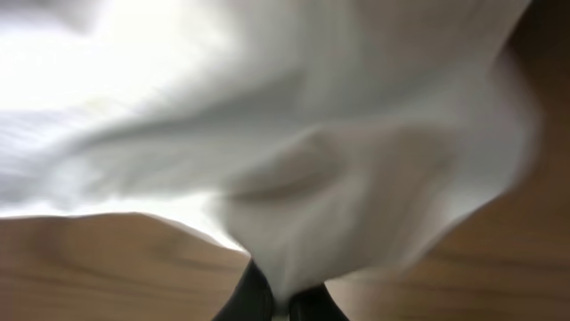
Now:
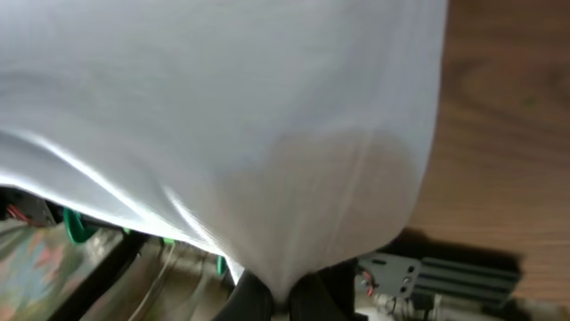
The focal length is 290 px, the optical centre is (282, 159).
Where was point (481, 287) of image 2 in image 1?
out of view
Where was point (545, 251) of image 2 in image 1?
out of view
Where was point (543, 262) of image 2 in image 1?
out of view
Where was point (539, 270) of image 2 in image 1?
out of view
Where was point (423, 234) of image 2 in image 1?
out of view
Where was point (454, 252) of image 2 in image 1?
out of view
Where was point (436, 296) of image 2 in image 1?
out of view
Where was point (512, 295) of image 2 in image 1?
out of view
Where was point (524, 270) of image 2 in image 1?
out of view
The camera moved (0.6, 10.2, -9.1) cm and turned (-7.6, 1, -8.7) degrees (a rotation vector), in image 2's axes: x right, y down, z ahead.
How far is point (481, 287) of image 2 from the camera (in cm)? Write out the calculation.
In image 1: out of view, so can't triangulate
Depth by eye ≈ 32.9 cm
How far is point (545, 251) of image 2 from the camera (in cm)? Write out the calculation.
In image 1: out of view, so can't triangulate
Depth by eye ≈ 30.2 cm
